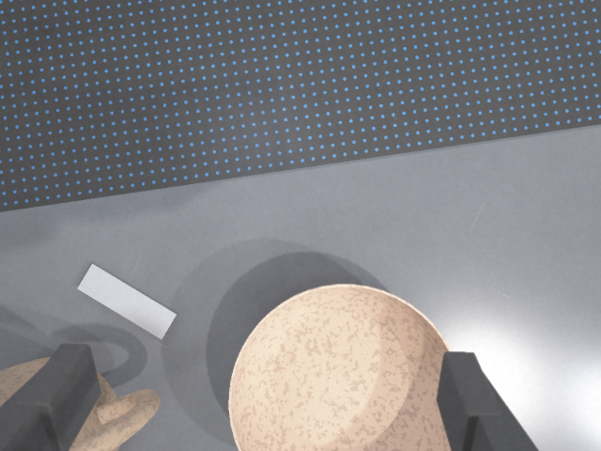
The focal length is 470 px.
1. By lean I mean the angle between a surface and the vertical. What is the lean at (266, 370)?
46°.
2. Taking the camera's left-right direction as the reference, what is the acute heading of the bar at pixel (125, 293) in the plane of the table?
31°.
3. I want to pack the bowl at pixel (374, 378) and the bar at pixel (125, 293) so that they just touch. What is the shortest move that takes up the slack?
2.1 inches.
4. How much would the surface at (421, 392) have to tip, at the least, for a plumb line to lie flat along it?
42°.
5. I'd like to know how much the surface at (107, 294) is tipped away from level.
0°.
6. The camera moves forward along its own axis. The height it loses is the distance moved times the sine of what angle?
88°.
